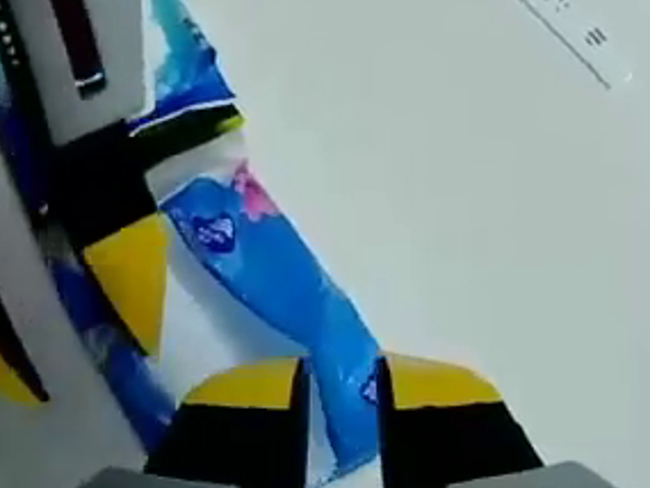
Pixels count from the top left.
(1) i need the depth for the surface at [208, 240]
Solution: Roughly 15.8 centimetres.
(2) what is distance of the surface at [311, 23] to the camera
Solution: Roughly 26.4 centimetres.
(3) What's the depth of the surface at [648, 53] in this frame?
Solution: Roughly 30.4 centimetres.
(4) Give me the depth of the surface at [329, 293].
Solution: Roughly 16.4 centimetres.
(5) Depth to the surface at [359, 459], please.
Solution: Roughly 13.8 centimetres.
